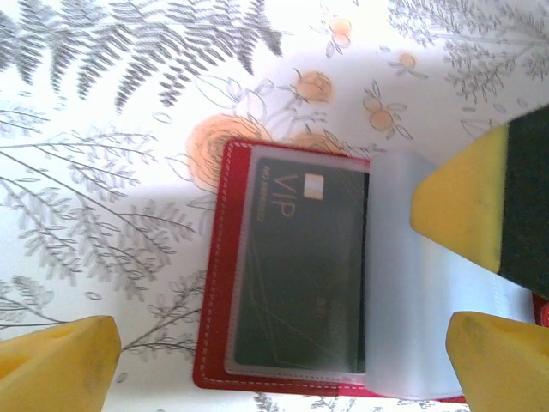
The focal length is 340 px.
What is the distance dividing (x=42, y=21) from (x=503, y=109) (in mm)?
247

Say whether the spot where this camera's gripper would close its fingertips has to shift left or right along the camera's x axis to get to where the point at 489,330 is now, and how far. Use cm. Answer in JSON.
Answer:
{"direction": "right", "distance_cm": 4.7}

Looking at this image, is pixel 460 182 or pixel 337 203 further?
pixel 337 203

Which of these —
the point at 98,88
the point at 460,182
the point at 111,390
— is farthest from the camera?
the point at 98,88

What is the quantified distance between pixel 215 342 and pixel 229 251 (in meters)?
0.037

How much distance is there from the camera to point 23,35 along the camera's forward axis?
0.161m

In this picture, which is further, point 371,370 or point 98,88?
point 98,88

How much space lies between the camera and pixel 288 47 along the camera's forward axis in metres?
0.178

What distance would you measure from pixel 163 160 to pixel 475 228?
127mm

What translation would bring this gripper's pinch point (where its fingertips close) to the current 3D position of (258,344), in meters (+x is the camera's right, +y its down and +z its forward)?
(-0.009, 0.022, 0.042)

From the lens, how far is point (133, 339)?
0.132 metres

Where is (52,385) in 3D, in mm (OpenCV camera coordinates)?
(-47, 37, 69)

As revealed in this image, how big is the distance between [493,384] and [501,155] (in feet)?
0.172

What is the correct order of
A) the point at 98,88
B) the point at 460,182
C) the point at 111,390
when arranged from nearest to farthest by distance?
the point at 460,182, the point at 111,390, the point at 98,88

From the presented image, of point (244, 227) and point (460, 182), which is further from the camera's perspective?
point (244, 227)

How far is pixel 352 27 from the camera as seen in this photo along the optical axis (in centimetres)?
18.7

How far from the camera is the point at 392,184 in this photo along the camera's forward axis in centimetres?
14.6

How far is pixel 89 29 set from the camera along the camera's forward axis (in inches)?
6.55

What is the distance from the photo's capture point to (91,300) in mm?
134

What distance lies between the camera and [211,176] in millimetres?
154

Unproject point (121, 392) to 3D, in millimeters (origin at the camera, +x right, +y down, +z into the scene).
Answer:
(-60, 71, 127)

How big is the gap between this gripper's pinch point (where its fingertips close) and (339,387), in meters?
0.063

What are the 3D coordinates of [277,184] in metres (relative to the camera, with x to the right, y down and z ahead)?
(0.000, -0.010, 0.154)

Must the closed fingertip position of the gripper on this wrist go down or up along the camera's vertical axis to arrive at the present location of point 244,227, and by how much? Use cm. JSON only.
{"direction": "up", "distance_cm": 2.5}

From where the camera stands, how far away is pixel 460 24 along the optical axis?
197 mm

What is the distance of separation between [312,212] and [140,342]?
0.090 meters
